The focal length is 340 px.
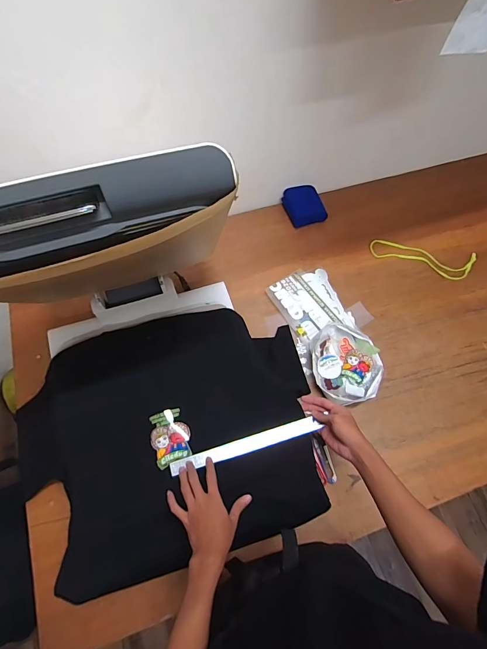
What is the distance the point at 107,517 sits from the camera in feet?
2.066

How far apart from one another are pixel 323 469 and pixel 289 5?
0.921 m

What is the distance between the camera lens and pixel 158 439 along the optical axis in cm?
66.3

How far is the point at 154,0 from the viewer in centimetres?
61.1

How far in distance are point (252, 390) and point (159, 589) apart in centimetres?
43.8

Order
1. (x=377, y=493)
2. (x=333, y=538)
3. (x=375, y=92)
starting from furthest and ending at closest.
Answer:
(x=375, y=92) > (x=333, y=538) > (x=377, y=493)

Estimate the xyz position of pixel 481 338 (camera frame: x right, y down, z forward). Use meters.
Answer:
(0.642, 0.039, 0.879)

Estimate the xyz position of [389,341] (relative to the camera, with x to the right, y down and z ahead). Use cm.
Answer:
(37.9, 4.5, 85.5)

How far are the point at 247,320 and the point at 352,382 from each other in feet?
0.998

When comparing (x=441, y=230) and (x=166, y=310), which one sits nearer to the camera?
(x=166, y=310)

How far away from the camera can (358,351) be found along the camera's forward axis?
811 mm

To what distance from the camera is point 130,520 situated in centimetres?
64.0

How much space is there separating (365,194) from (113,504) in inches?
41.21

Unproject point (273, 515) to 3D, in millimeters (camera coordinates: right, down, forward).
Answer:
(65, 403, 689)

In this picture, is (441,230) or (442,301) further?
(441,230)

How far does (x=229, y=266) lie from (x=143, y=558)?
27.84 inches

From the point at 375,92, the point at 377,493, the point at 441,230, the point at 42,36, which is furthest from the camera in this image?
the point at 441,230

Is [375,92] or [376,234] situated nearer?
[375,92]

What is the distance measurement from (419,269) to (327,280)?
0.964 ft

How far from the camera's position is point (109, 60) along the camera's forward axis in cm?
65.2

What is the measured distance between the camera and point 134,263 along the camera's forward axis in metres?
0.736

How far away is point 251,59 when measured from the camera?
708 mm

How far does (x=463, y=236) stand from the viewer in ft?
3.265
